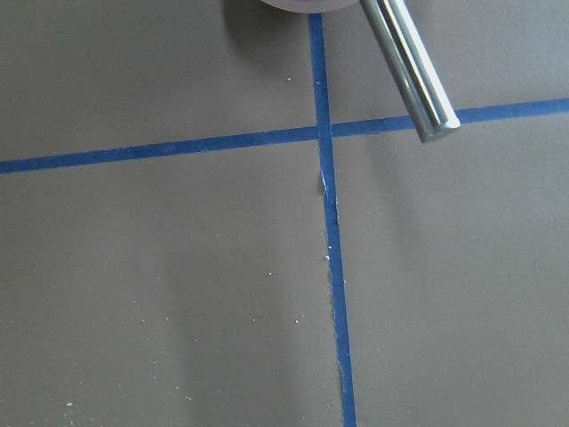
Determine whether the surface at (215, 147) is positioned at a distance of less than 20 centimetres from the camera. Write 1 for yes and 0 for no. 0
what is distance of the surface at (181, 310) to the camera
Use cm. It's roughly 32.8 centimetres from the lens.
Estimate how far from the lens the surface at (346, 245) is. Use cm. Maybe 31.2 centimetres.
